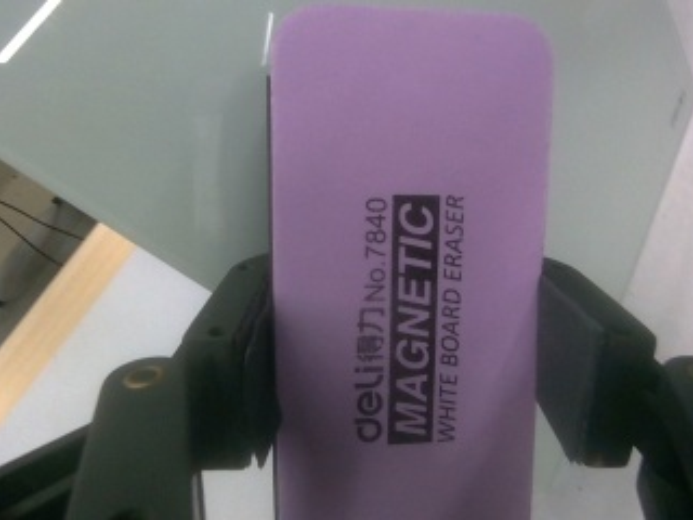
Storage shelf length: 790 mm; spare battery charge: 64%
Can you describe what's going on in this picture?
A purple magnetic whiteboard eraser sits between two black gripper fingers, seen close up. Behind it is a smooth grey-green panel over a white surface, with a strip of light wood and some dark cables at the left.

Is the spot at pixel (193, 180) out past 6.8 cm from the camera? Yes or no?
yes

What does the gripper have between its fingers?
A purple whiteboard eraser

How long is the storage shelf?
The storage shelf is 790 mm long.

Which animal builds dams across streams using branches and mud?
The beaver

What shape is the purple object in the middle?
It is a long rectangle with rounded corners.

